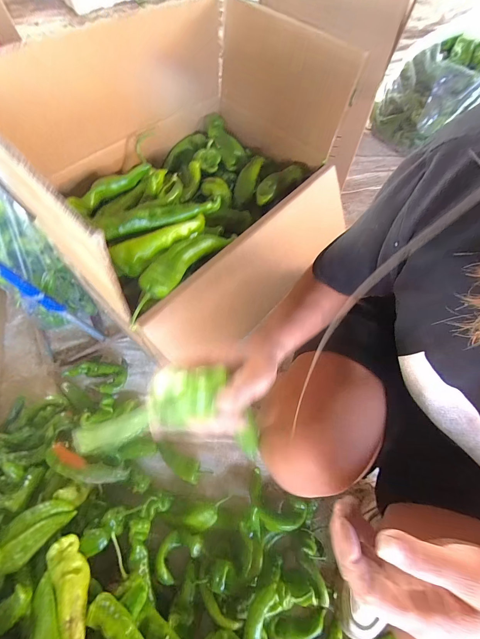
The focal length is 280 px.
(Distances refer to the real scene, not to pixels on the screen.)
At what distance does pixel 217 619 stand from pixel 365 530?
1.579 ft

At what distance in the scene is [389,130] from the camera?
3.700ft

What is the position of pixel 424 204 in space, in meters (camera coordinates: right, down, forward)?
(0.122, -0.076, 0.184)

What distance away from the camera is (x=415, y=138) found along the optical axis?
1043 mm

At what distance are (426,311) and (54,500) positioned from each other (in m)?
0.740

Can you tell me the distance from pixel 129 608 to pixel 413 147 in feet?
5.266

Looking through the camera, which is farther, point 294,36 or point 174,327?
point 294,36

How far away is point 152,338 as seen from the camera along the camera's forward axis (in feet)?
1.342

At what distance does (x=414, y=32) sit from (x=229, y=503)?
262.0 centimetres

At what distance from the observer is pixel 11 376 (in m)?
0.796

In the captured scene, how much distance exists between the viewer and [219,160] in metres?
0.618

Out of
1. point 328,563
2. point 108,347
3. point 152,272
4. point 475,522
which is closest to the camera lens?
point 475,522

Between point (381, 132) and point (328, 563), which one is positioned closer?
point (328, 563)

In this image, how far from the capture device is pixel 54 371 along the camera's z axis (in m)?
0.776

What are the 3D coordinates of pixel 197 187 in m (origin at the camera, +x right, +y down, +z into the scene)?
(-0.092, -0.283, 0.595)

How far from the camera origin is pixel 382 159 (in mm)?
1153

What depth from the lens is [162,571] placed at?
0.556m

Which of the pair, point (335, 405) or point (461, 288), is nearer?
point (461, 288)

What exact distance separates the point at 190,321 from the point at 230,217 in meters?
0.264

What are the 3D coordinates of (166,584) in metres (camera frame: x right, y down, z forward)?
(-0.146, 0.524, 0.548)

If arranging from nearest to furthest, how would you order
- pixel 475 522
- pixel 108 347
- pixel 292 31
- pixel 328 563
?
pixel 475 522 → pixel 292 31 → pixel 328 563 → pixel 108 347

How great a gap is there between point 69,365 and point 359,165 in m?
1.321

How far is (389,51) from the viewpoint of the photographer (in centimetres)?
69.0
